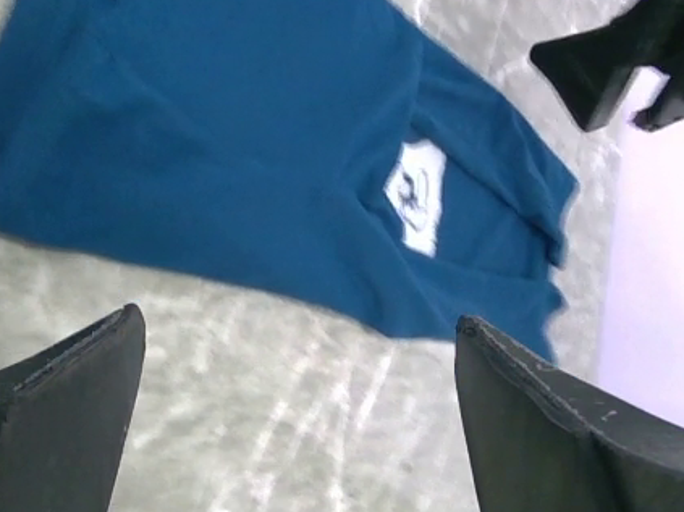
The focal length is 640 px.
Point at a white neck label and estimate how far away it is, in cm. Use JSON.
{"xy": [416, 178], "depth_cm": 49.5}
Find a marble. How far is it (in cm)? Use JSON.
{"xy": [298, 444], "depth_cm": 41.5}
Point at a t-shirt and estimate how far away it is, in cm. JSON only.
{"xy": [204, 97], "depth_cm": 33.9}
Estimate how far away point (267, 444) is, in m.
0.394
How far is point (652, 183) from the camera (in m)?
0.865
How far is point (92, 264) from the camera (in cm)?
30.2
